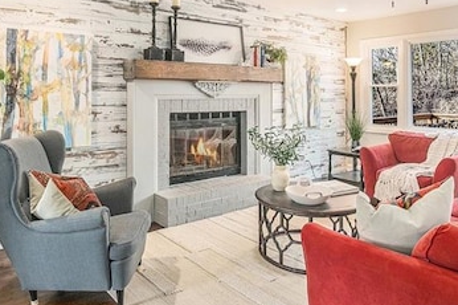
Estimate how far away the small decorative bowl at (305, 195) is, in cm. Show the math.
Edge pixels: (286, 194), (329, 194)
Actual size ≈ 32.5 cm
Apparent size = 329 − 286 = 43 px
Focal length ≈ 400 px
Distance = focal length × actual size / apparent size = 400 × 32.5 / 43 = 302.3 cm
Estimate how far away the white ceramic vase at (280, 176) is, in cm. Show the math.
Edge pixels: (280, 165), (280, 191)
Actual size ≈ 21.8 cm
Apparent size = 191 − 165 = 26 px
Distance = focal length × actual size / apparent size = 400 × 21.8 / 26 = 335.4 cm
